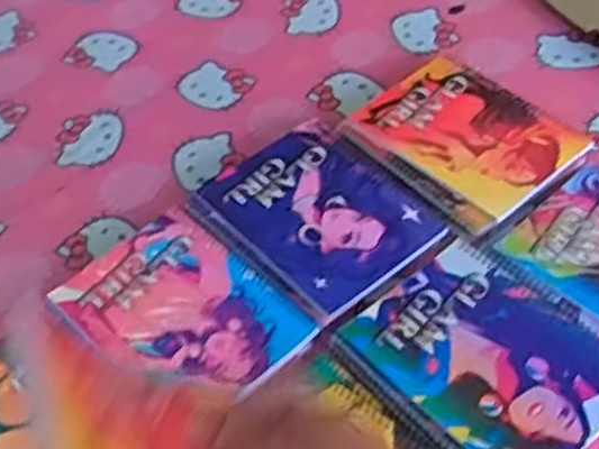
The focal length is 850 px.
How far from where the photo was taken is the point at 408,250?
780mm

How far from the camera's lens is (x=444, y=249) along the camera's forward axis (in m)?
0.768

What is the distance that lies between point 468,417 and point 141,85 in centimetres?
55.3

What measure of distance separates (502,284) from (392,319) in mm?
103

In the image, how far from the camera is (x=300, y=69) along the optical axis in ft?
3.239

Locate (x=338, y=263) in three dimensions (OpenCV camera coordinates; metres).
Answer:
(0.035, 0.035, 0.757)

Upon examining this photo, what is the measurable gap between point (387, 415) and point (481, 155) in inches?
11.89

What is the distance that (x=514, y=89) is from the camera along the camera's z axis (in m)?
0.953

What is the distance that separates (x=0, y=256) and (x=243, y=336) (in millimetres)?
273

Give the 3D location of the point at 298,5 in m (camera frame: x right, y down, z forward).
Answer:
(-0.001, -0.280, 1.078)

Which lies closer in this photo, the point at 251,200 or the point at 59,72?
the point at 251,200

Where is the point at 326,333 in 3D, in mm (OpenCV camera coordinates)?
(23, 93, 716)

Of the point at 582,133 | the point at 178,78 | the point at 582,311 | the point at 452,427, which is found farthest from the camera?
the point at 178,78

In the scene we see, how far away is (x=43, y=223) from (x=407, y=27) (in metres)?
0.493

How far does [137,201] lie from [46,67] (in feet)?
0.870

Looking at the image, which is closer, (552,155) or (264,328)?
(264,328)

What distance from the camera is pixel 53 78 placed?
0.998 m

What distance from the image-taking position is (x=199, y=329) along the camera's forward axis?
71.9 centimetres

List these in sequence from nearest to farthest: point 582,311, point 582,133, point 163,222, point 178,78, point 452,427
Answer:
point 452,427
point 582,311
point 163,222
point 582,133
point 178,78

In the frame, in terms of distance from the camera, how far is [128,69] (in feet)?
3.299

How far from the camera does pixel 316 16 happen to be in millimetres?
1045

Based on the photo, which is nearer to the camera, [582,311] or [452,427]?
[452,427]

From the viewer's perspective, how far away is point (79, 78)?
99.8 cm
